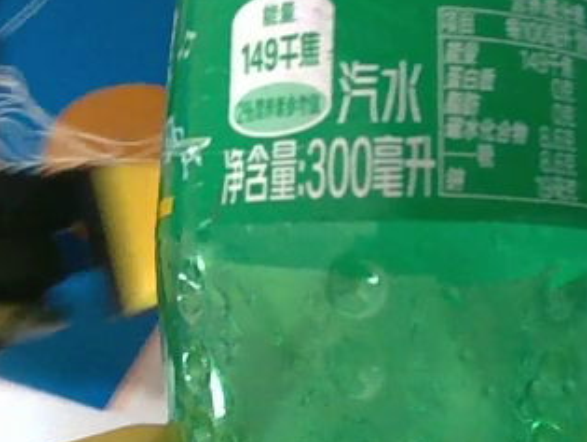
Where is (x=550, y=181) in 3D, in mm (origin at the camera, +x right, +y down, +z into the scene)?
(25, -4, 70)

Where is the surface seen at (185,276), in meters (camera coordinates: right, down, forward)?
(-0.011, 0.006, 0.078)

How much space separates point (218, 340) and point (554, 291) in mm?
33

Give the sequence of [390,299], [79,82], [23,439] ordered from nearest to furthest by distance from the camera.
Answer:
[390,299]
[79,82]
[23,439]

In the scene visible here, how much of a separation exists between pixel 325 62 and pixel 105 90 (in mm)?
626

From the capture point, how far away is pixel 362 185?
0.223 ft

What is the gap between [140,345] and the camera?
2.479 ft

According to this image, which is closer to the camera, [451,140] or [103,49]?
[451,140]

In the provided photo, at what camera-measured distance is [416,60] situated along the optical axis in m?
0.069

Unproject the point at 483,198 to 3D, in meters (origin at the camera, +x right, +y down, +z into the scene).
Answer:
(0.018, -0.002, 0.068)

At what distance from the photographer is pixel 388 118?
6.9 cm

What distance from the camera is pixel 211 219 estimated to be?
7.4 centimetres

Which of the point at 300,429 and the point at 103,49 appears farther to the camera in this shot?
the point at 103,49

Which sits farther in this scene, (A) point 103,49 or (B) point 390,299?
(A) point 103,49

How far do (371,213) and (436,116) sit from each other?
0.011 meters

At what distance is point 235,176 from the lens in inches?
2.89

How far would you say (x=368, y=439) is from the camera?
0.218ft

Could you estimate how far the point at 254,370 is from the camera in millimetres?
71

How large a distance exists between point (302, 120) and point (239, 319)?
2.0 cm

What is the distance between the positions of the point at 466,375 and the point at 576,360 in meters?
0.012

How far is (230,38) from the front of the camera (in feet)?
0.254

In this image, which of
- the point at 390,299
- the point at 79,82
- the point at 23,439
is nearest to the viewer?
the point at 390,299
